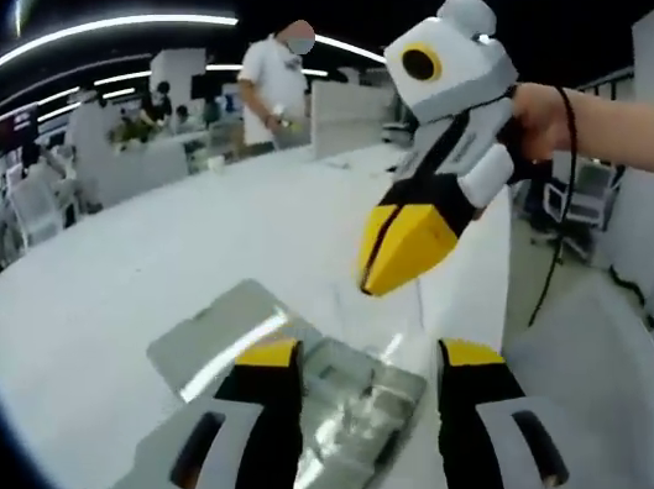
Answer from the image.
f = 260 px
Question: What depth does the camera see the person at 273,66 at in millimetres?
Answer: 1277

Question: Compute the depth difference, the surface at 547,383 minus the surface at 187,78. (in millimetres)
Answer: -3746

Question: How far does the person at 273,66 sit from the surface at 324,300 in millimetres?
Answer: 1474

